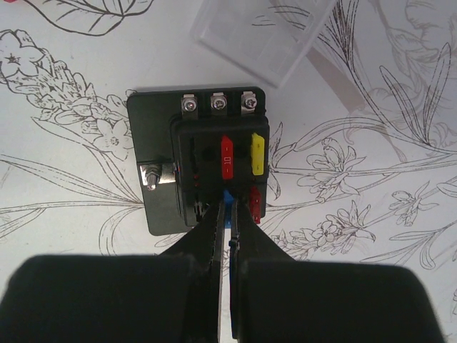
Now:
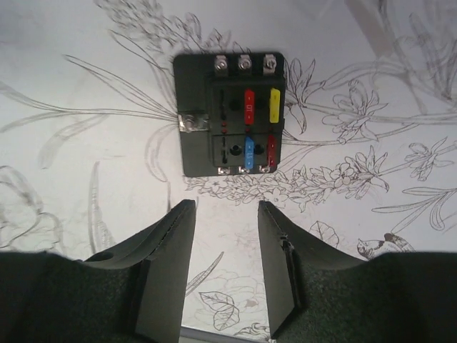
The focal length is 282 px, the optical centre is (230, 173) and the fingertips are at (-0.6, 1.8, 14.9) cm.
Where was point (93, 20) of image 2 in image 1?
[9, 108]
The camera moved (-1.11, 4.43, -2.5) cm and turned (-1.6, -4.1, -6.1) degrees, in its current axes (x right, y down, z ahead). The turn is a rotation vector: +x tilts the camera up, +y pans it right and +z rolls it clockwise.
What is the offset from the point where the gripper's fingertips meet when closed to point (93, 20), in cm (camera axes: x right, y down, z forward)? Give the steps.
Match in image 1: (9, 108)
Lens distortion: small
Without the rotation = (9, 108) rotated by (1.6, 4.1, 6.1) degrees = (46, 82)
Shift in y = 82 - 20 = 62 px
Pixels from centre = 82 - 173 = -91 px
Depth = (focal length × move down - pixels from centre × move ahead) / shift = (282 × 4.43 - (-91) × (-2.5)) / 62 = (1249.26 - 227.5) / 62 = 1021.76 / 62 = 16.5 cm
Right of the camera ≈ -8.1 cm
Down from the camera ≈ -9.1 cm
From the fingertips = (right, down, depth) - fingertips = (-8.1, -9.1, 16.5) - (-0.6, 1.8, 14.9) = (-7.5, -10.9, 1.6) cm
Between the fingers? no
